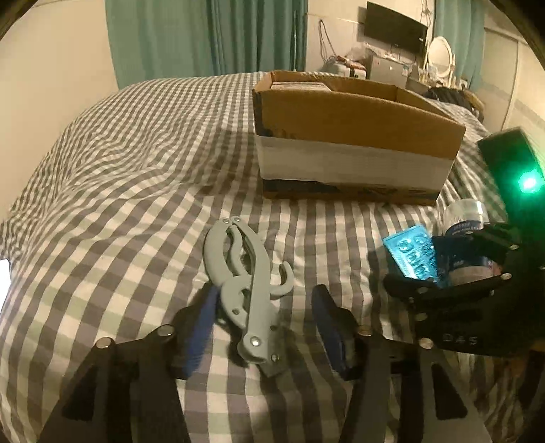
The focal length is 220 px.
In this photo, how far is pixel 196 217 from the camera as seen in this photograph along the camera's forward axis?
164 mm

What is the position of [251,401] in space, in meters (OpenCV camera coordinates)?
(-0.009, 0.081, 0.074)

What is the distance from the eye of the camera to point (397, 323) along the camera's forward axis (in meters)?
0.134

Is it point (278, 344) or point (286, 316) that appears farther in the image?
point (286, 316)

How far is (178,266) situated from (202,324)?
44 millimetres

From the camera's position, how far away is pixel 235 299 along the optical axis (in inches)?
4.49

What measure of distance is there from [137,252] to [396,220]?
21.9 centimetres

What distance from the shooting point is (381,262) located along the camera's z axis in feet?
0.538

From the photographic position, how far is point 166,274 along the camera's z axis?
10.4 centimetres

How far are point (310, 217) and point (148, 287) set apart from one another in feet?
0.489

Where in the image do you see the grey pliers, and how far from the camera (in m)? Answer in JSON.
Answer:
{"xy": [242, 274], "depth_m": 0.133}

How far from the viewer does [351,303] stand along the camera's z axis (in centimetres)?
14.7

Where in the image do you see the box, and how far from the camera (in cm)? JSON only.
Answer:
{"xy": [350, 139], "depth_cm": 16.5}

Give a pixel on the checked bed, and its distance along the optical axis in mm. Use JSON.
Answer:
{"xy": [122, 189], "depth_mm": 155}

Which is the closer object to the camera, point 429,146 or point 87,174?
point 429,146

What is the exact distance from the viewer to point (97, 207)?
0.401 ft

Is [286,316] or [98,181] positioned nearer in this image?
[286,316]

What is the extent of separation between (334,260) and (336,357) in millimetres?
103

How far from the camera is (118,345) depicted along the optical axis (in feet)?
0.192

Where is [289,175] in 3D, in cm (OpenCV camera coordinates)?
(1.6, -4.2, 19.6)
